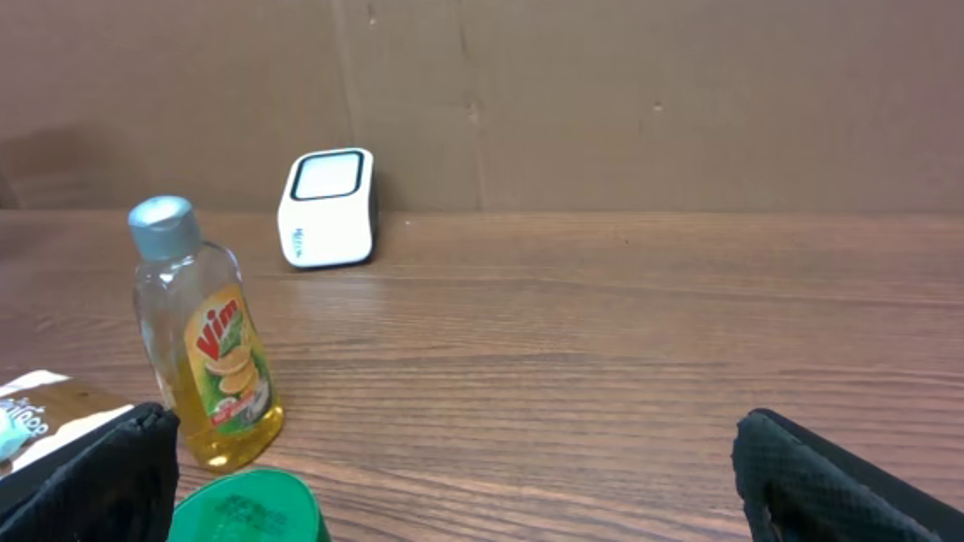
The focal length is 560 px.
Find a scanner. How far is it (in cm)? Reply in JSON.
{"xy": [331, 205], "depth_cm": 54.6}
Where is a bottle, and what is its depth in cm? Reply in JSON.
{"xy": [205, 336], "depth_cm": 30.2}
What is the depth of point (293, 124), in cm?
68.5
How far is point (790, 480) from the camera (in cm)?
7.9
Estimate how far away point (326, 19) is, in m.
0.613
